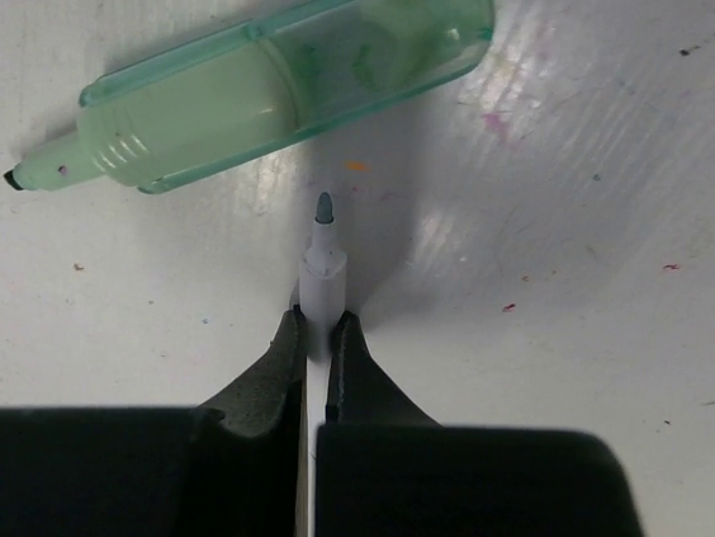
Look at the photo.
What's the z-distance of the surface at 690,272 from the camera?
Options: 6.6 centimetres | 13.1 centimetres
-> 13.1 centimetres
Let me know the depth of the surface at 607,177.
Options: 4.2 centimetres | 2.5 centimetres | 6.9 centimetres | 11.5 centimetres
-> 11.5 centimetres
Find the distance between the surface at 3,328 and the camera.
Options: 16.4 centimetres | 34.7 centimetres
-> 16.4 centimetres
does the camera sit more than 20 centimetres from the surface at 278,163
Options: Yes | No
-> No
